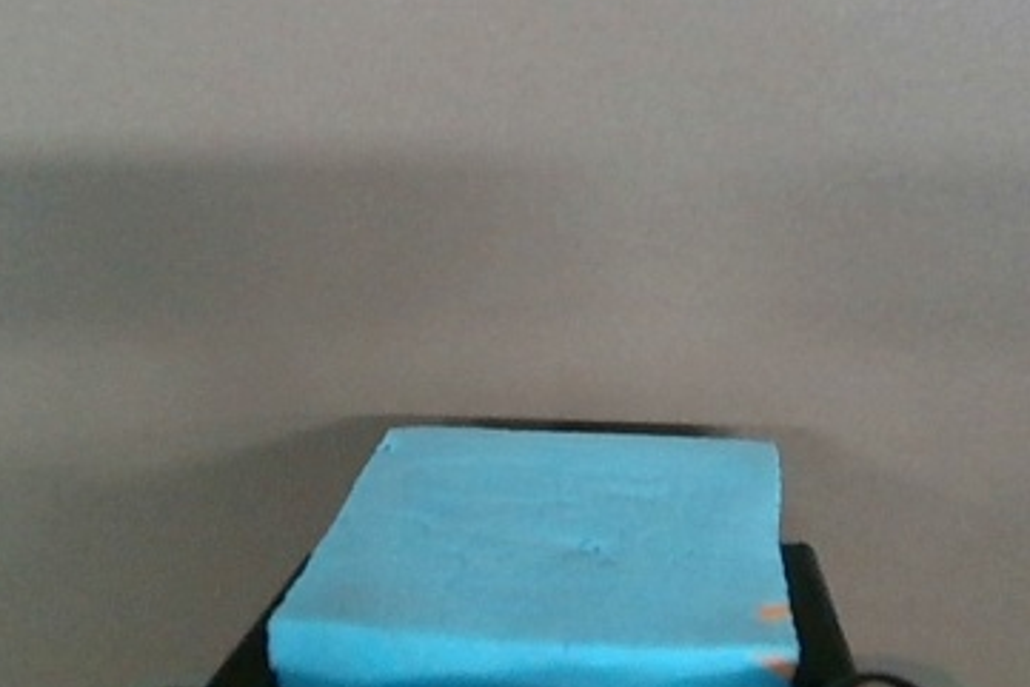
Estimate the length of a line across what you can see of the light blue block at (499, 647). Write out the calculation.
Actual size ≈ 5.8 cm
Opposite edges: (272, 647), (794, 647)
Size in the image = 794 − 272 = 522 px
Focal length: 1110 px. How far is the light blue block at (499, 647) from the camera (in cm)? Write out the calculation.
Depth = focal length × actual size / size in the image = 1110 × 5.8 / 522 = 12.3 cm
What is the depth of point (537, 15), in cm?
17.4
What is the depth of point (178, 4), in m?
0.175
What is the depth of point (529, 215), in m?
0.180
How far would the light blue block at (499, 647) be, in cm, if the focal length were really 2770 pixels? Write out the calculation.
Depth = focal length × actual size / size in the image = 2770 × 5.8 / 522 = 30.8 cm
